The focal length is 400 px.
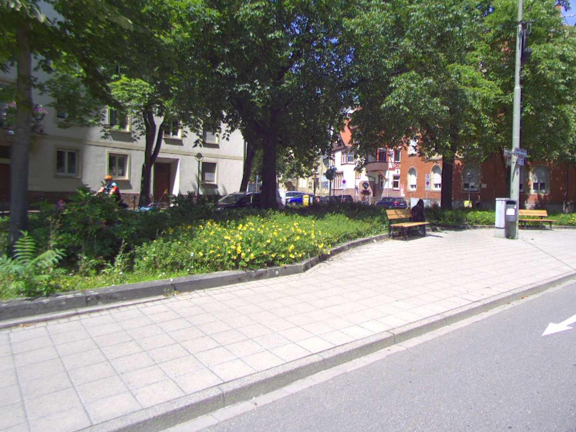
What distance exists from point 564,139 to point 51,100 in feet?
87.5

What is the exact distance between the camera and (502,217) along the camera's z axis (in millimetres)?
13257

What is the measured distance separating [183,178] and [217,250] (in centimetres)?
2420

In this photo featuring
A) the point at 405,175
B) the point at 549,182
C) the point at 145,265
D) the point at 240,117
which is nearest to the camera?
the point at 145,265

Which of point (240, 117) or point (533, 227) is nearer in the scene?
point (240, 117)

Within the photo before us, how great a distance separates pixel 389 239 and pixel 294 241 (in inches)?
183

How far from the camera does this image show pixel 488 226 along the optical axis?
1649 centimetres

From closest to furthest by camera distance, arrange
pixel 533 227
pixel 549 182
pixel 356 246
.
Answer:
pixel 356 246, pixel 533 227, pixel 549 182

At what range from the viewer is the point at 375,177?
60.1 meters

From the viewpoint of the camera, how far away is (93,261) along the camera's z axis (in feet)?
19.3

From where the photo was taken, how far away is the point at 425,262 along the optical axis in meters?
7.76

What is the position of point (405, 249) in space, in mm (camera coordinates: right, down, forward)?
(2791, 750, 9290)

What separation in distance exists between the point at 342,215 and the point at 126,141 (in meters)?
19.8

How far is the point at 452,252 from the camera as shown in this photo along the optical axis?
9.19 meters

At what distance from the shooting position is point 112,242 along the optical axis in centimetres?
647

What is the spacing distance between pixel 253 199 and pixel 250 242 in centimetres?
1371

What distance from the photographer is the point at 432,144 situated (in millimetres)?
17409

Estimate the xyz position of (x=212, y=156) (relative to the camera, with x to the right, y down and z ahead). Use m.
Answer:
(-5.77, -4.41, 30.64)

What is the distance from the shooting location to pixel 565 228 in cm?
1716

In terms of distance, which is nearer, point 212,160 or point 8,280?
point 8,280

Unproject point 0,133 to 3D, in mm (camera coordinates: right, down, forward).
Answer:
(-14562, -4063, 20825)

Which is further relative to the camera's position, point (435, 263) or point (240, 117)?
point (240, 117)

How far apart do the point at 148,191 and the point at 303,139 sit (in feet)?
35.6
